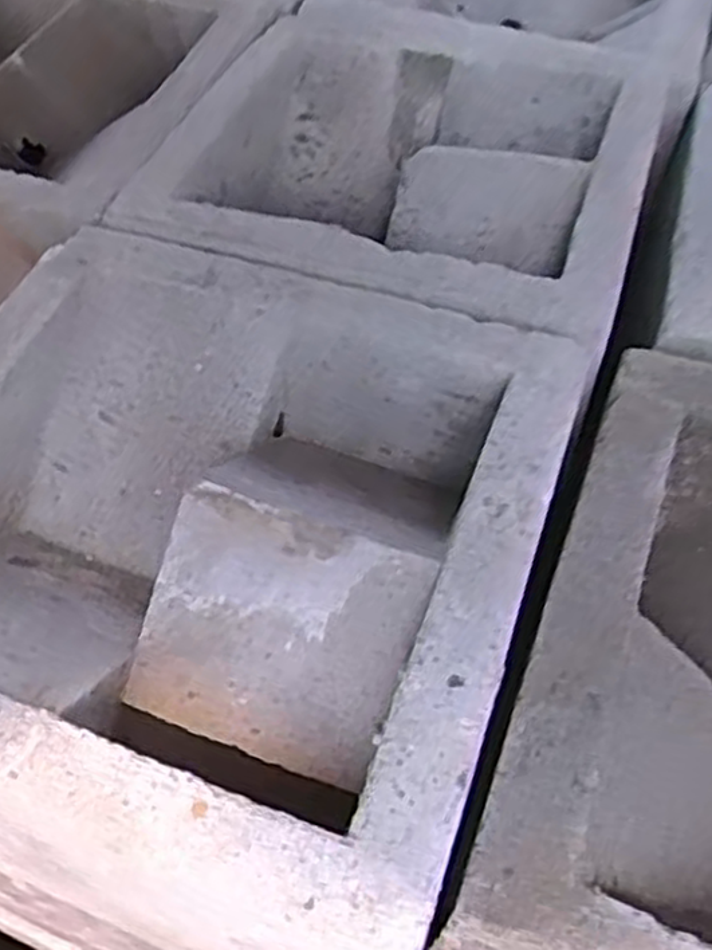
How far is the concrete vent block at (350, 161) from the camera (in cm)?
43.0
